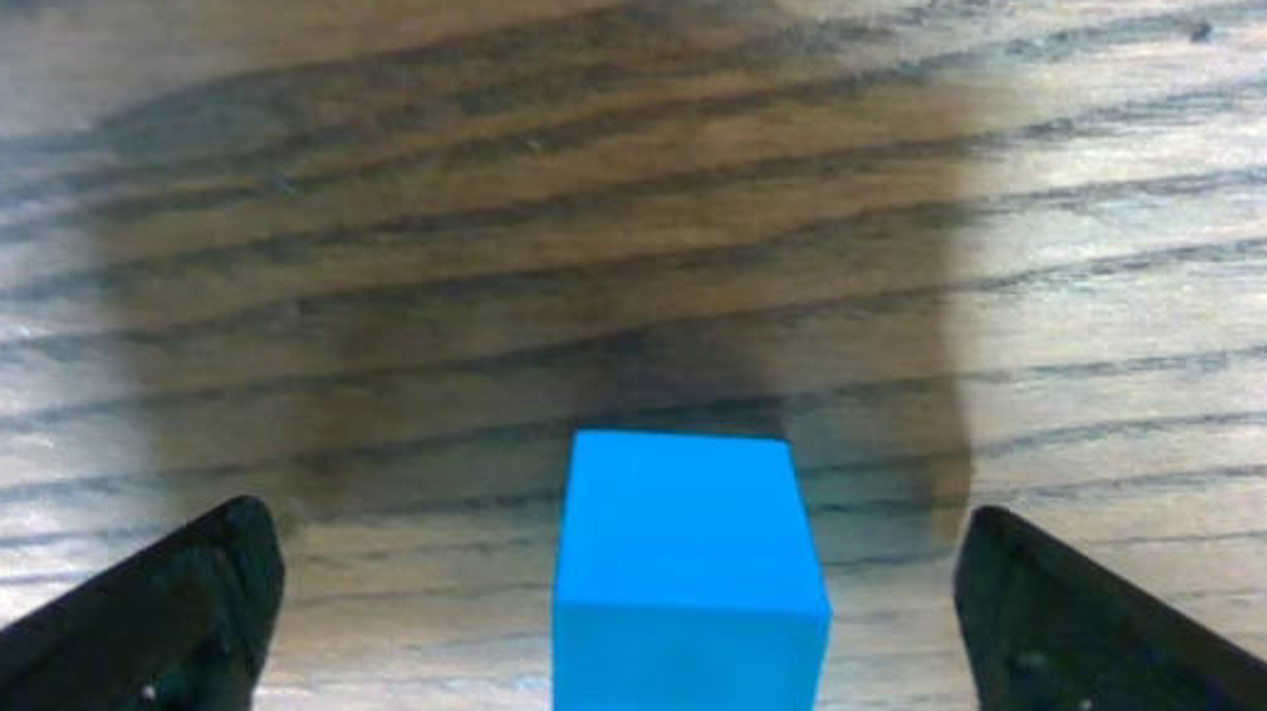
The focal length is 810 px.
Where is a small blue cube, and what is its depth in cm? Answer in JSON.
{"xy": [692, 606], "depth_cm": 7.2}
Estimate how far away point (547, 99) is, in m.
0.078
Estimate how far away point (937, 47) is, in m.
0.075
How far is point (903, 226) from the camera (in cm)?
8.3
